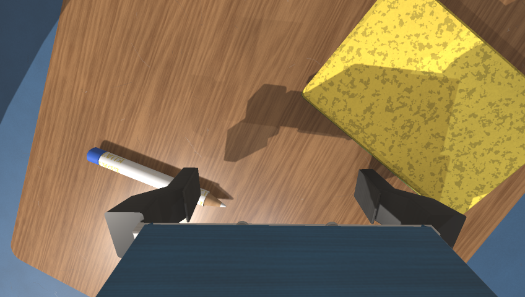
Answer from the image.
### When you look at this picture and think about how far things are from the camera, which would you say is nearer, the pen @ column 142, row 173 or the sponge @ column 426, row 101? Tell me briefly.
The sponge is in front.

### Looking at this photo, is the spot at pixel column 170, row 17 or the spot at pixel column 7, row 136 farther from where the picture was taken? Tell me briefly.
The more distant is the spot at pixel column 7, row 136.

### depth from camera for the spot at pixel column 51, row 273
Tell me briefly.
I'd say 7.8 in.

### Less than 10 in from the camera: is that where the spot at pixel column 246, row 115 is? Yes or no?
yes

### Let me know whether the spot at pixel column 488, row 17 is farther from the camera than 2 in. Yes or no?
yes

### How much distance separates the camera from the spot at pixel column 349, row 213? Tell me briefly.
The camera is 6.1 in from the spot at pixel column 349, row 213.

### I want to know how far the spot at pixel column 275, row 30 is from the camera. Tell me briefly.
I'd say 5.4 in.

